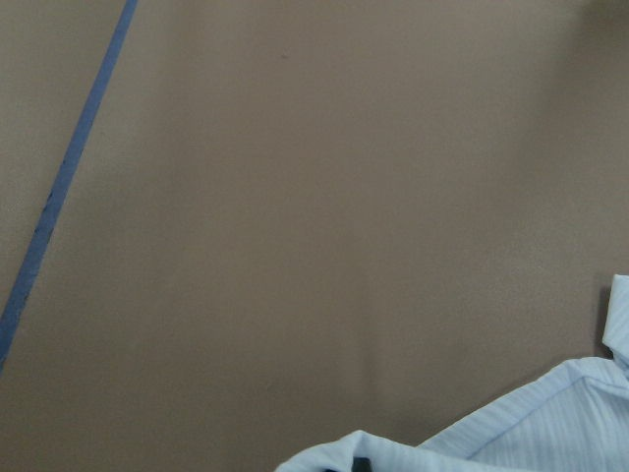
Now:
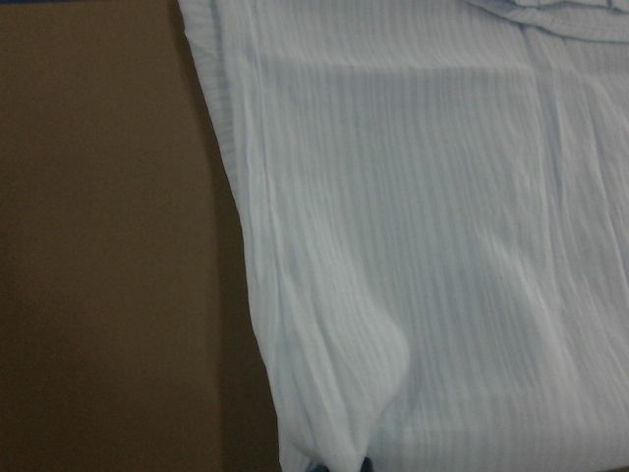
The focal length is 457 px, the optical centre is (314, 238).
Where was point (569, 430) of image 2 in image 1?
out of view
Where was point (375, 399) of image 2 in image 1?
out of view
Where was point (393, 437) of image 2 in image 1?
out of view
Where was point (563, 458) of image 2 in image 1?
out of view
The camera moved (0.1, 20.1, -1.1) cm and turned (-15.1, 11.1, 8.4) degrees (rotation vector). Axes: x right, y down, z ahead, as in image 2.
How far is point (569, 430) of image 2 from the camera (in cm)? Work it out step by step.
Same point in image 1: out of view, so can't triangulate
Depth by eye ≈ 18.4 cm
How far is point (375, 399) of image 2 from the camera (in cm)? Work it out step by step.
Same point in image 1: out of view, so can't triangulate
Depth by eye ≈ 16.8 cm
